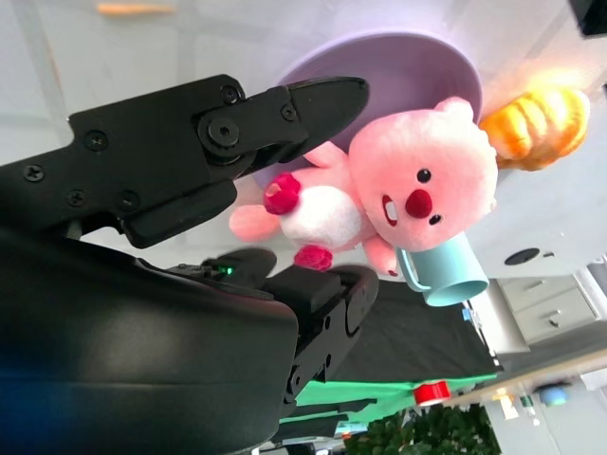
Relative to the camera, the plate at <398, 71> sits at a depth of 28.3 centimeters.
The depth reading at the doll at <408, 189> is 28.4 centimeters.
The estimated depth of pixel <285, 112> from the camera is 9.2 centimeters.
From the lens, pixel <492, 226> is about 52.3 centimeters away.
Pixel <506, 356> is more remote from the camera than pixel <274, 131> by 147.0 centimeters.
